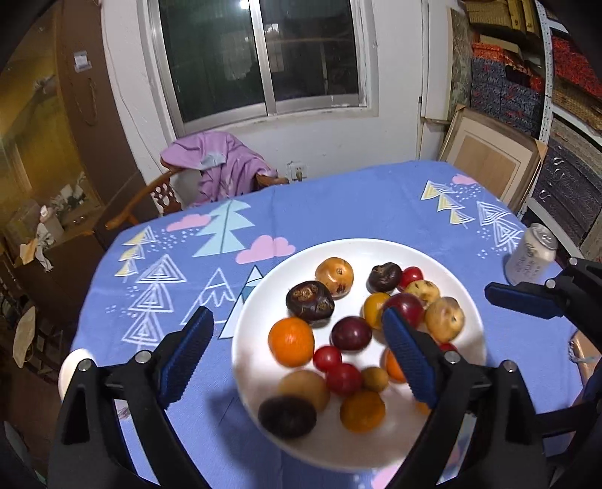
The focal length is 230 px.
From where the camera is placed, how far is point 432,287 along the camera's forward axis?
20.4cm

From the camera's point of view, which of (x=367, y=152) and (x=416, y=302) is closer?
(x=416, y=302)

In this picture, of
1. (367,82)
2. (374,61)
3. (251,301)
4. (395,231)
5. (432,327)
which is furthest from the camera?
(367,82)

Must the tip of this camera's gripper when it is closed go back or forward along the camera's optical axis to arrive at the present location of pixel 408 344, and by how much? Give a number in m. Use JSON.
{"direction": "back", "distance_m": 0.048}

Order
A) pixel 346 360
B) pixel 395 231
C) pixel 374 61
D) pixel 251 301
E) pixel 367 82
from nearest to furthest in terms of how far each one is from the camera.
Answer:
pixel 346 360 → pixel 251 301 → pixel 395 231 → pixel 374 61 → pixel 367 82

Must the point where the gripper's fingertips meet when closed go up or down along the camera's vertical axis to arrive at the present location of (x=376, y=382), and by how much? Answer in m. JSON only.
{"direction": "down", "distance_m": 0.080}

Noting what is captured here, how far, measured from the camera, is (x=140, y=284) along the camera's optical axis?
1.031 feet

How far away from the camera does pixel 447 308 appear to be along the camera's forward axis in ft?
0.569

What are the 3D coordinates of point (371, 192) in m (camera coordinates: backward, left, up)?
(-0.412, -0.140, 0.105)

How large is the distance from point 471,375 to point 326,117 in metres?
1.269

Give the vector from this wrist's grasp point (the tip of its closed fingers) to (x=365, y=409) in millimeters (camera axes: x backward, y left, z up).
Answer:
(-10, -53, -89)

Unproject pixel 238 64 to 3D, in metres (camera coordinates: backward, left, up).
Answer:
(-0.907, 0.310, 0.971)

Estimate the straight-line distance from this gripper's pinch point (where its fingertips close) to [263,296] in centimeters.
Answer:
12.4

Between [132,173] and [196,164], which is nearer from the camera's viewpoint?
[196,164]

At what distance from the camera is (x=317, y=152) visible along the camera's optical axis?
1.206 meters

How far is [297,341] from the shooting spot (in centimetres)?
18.7

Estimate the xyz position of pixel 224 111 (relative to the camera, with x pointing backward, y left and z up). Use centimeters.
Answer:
(-107.8, 40.5, 75.4)

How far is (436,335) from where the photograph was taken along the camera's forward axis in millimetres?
172

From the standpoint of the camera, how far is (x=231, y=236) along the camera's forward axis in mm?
365

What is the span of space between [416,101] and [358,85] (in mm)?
356

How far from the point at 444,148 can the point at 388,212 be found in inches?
47.38

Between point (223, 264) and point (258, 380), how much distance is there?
187 mm

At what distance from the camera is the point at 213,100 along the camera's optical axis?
1.031 m

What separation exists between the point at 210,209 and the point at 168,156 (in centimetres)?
62.0

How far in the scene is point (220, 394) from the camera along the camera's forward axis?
0.642 ft

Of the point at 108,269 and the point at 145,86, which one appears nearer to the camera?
the point at 108,269

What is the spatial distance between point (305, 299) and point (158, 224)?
1.241 ft
